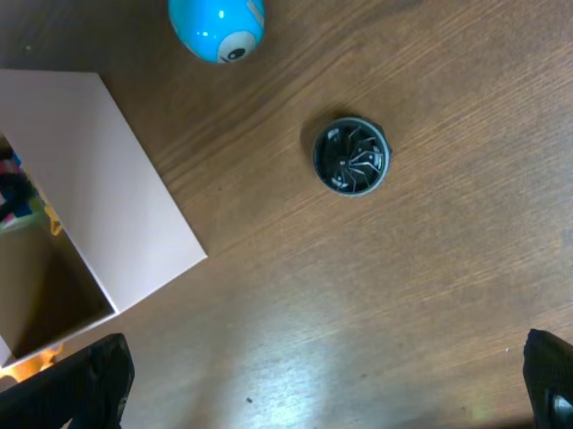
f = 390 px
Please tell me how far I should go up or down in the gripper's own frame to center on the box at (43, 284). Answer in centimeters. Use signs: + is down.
16.1
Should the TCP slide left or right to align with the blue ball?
left
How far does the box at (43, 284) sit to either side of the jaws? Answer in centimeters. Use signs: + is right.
-28.6
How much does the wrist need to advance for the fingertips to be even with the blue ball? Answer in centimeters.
18.4
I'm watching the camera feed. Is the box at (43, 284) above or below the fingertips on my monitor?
above
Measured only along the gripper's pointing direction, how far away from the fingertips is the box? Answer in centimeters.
25.7
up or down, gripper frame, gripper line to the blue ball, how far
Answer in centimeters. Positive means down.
-7.8
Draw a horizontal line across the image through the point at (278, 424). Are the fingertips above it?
yes
